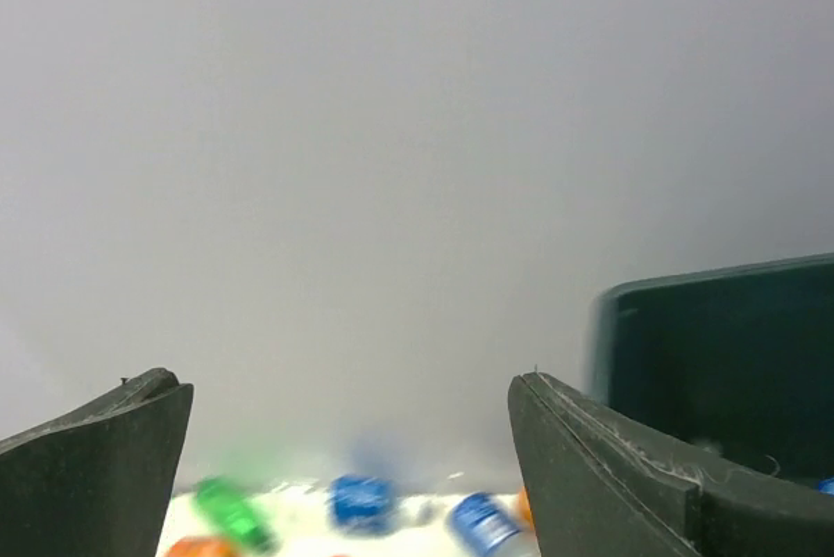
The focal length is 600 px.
**Question:** In the approach direction, what's the distance between the fingertips and the bin near (769, 364)?
A: 7.0 cm
B: 15.1 cm
C: 32.6 cm
D: 70.1 cm
**Answer:** B: 15.1 cm

**Question:** Is the bin near (769, 364) on the gripper's right or left side?
A: right
B: left
**Answer:** A: right

